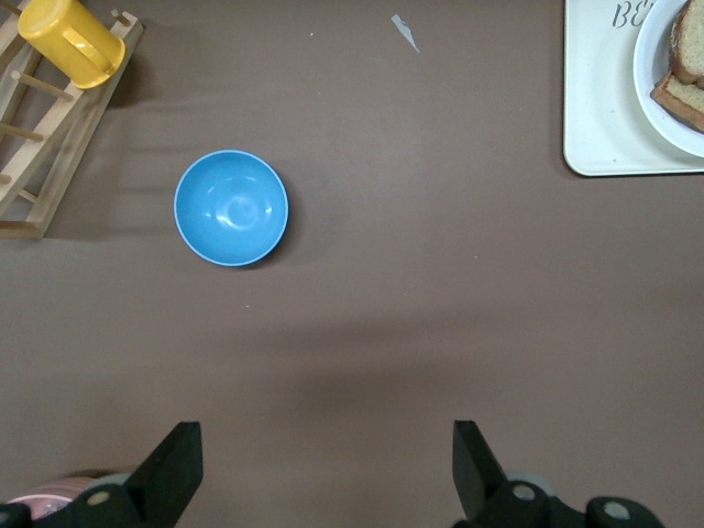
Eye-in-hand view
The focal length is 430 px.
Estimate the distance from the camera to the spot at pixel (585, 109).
about 530mm
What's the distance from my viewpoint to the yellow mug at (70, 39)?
about 432mm
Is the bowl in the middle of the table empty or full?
The bowl is empty.
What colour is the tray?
The tray is white.
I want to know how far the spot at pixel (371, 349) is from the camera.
about 562mm
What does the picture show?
A brownish-grey tabletop seen from above holds a blue bowl, a yellow mug on a wooden rack and a plate of bread slices on a white tray, with dark gripper fingers at the bottom edge and a pink item partly visible at the bottom left.
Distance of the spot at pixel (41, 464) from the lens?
about 587mm
